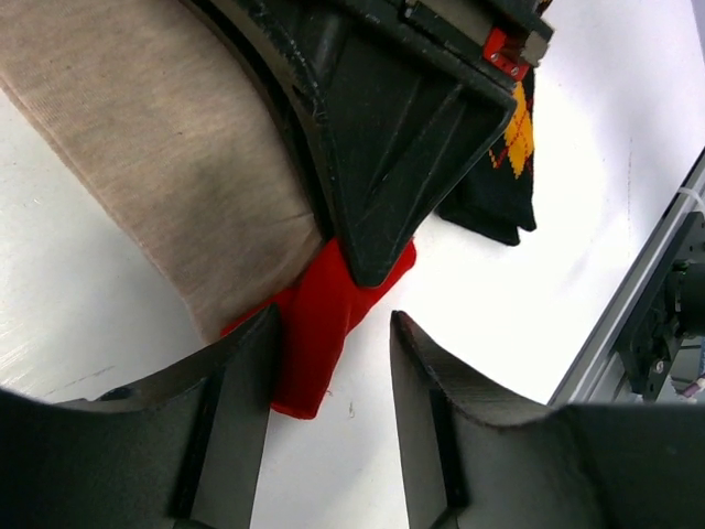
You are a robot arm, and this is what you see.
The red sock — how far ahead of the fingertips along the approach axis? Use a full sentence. In the gripper's forward direction, the gap from the tips to the red sock measures 0.5 cm.
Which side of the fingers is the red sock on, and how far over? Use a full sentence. In the left-right direction, the red sock is displaced from the claw by 0.3 cm left.
